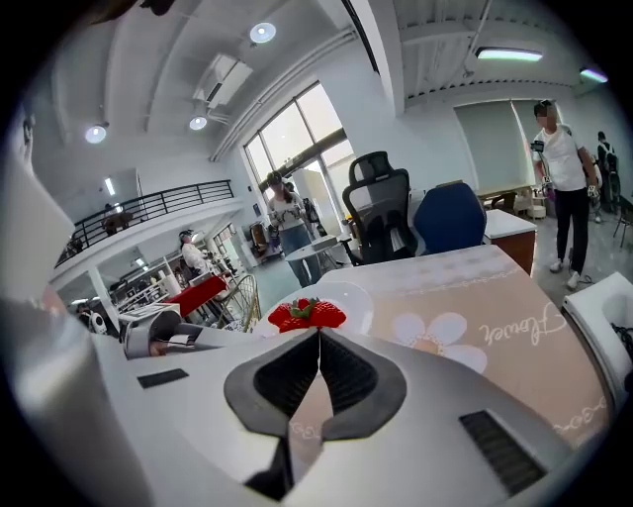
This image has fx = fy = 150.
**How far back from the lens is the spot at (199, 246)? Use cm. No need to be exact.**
Around 528 centimetres.

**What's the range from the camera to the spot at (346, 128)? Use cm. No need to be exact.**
Around 295 centimetres.

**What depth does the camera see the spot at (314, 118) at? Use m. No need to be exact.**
Around 3.40 metres.

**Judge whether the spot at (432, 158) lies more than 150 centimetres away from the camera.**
Yes.

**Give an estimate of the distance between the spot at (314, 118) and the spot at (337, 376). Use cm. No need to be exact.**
Around 515 centimetres.

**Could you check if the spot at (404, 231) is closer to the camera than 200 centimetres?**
Yes.

